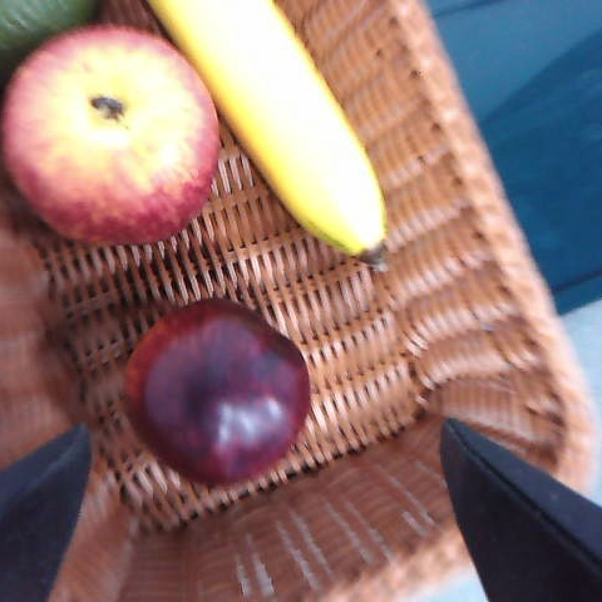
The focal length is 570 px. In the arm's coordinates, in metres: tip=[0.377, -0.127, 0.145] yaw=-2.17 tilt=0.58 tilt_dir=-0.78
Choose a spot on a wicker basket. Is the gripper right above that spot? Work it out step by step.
Wicker basket: at (447, 351)
Spot straight below the gripper: (253, 434)
Offset right in the picture ≈ 0.081 m
Offset up in the picture ≈ 0.030 m
Picture right, in the arm's axes = (cos(yaw), sin(yaw)) = (cos(-2.17), sin(-2.17)) = (-0.564, -0.826)
Picture up, in the arm's axes = (-sin(yaw), cos(yaw)) = (0.826, -0.564)
Move = offset right × picture right + offset up × picture up = 0.081 × (-0.564, -0.826) + 0.030 × (0.826, -0.564) = (-0.021, -0.084) m
New position = tip + move = (0.377, -0.127) + (-0.021, -0.084) = (0.356, -0.211) m
Distance to move = √((-0.021)² + (-0.084)²) = 0.087 m
Lined up (within 0.02 m)? 0.087 ≥ 0.02, so no
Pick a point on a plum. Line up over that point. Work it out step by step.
Plum: at (217, 390)
Spot straight below the gripper: (253, 434)
Offset right in the picture ≈ -0.010 m
Offset up in the picture ≈ 0.013 m
Picture right, in the arm's axes = (cos(yaw), sin(yaw)) = (cos(-2.17), sin(-2.17)) = (-0.564, -0.826)
Picture up, in the arm's axes = (-sin(yaw), cos(yaw)) = (0.826, -0.564)
Move = offset right × picture right + offset up × picture up = -0.010 × (-0.564, -0.826) + 0.013 × (0.826, -0.564) = (0.016, 0.001) m
New position = tip + move = (0.377, -0.127) + (0.016, 0.001) = (0.393, -0.126) m
Distance to move = √(0.016² + 0.001²) = 0.016 m
Already lined up (within 0.02 m)? 0.016 < 0.02, so yes
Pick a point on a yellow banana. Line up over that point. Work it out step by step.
Yellow banana: at (277, 113)
Spot straight below the gripper: (253, 434)
Offset right in the picture ≈ 0.011 m
Offset up in the picture ≈ 0.114 m
Picture right, in the arm's axes = (cos(yaw), sin(yaw)) = (cos(-2.17), sin(-2.17)) = (-0.564, -0.826)
Picture up, in the arm's axes = (-sin(yaw), cos(yaw)) = (0.826, -0.564)
Move = offset right × picture right + offset up × picture up = 0.011 × (-0.564, -0.826) + 0.114 × (0.826, -0.564) = (0.088, -0.073) m
New position = tip + move = (0.377, -0.127) + (0.088, -0.073) = (0.465, -0.200) m
Distance to move = √(0.088² + (-0.073)²) = 0.114 m
Already lined up (within 0.02 m)? 0.114 ≥ 0.02, so no
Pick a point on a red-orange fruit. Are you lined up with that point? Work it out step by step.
Red-orange fruit: at (109, 133)
Spot straight below the gripper: (253, 434)
Offset right in the picture ≈ -0.044 m
Offset up in the picture ≈ 0.089 m
Picture right, in the arm's axes = (cos(yaw), sin(yaw)) = (cos(-2.17), sin(-2.17)) = (-0.564, -0.826)
Picture up, in the arm's axes = (-sin(yaw), cos(yaw)) = (0.826, -0.564)
Move = offset right × picture right + offset up × picture up = -0.044 × (-0.564, -0.826) + 0.089 × (0.826, -0.564) = (0.098, -0.014) m
New position = tip + move = (0.377, -0.127) + (0.098, -0.014) = (0.475, -0.141) m
Distance to move = √(0.098² + (-0.014)²) = 0.099 m
Lined up (within 0.02 m)? 0.099 ≥ 0.02, so no
